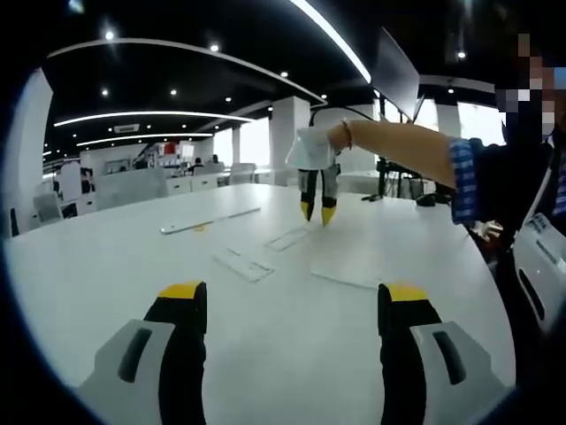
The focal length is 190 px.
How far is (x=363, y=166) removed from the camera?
4.161 metres

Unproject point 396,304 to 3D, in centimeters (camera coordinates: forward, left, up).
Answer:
(7.7, -5.5, -4.8)

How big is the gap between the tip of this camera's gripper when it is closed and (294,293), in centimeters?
9.1

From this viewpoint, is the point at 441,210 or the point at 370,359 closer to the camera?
the point at 370,359

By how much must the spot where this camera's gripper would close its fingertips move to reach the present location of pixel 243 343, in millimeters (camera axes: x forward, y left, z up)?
(4, 38, -62)

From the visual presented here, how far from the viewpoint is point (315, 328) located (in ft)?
0.484

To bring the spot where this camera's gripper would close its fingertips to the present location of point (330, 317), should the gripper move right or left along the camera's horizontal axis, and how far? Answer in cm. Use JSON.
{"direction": "right", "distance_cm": 4.2}

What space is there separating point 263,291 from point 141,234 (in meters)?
0.411

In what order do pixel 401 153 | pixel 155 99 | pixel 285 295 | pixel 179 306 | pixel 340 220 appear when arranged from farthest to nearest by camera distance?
pixel 155 99 → pixel 340 220 → pixel 401 153 → pixel 285 295 → pixel 179 306

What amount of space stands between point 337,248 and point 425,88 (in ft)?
15.254

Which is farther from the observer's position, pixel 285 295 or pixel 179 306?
pixel 285 295

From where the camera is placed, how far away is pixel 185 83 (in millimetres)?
2773

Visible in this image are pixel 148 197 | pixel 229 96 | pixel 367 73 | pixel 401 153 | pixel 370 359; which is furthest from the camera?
pixel 229 96

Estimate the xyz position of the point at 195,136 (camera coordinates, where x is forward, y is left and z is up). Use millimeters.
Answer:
(5570, 3292, 2604)

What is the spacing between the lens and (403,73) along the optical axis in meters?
0.736

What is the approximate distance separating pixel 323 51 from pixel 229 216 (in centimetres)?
336.9

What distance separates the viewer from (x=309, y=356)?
0.380 feet

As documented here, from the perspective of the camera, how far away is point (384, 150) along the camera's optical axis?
0.306 meters

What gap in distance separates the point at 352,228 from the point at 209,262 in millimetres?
318

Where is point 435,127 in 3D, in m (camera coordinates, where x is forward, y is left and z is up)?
(3.119, -3.454, 1.988)

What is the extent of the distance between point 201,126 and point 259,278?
6.704m

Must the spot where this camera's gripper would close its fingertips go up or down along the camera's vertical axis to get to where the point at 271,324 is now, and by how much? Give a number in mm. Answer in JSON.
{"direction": "down", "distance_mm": 56}

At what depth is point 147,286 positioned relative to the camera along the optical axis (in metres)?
0.186

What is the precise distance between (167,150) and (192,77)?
3.194 metres

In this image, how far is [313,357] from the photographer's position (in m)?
0.114

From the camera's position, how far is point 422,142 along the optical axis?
0.244 meters

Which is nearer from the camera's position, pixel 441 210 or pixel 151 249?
pixel 151 249
